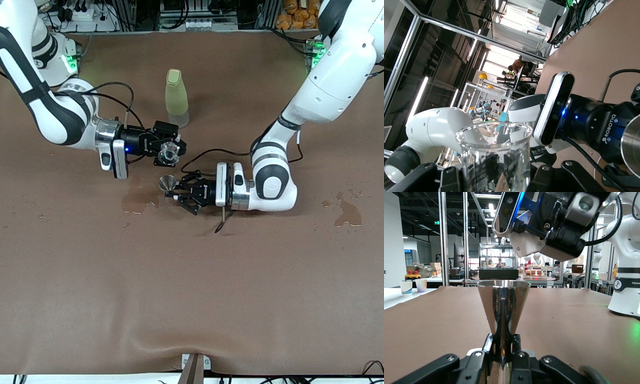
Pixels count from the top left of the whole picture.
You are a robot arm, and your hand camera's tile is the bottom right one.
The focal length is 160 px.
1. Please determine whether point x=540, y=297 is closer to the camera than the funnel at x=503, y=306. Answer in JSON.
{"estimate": false}
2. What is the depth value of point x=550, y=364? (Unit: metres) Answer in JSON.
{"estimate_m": 0.105}
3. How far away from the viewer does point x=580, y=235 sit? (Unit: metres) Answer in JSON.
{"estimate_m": 0.187}
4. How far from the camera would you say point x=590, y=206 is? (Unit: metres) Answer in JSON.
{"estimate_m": 0.166}
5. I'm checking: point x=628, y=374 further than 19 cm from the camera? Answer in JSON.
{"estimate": true}
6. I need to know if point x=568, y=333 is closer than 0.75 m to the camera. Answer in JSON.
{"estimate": true}
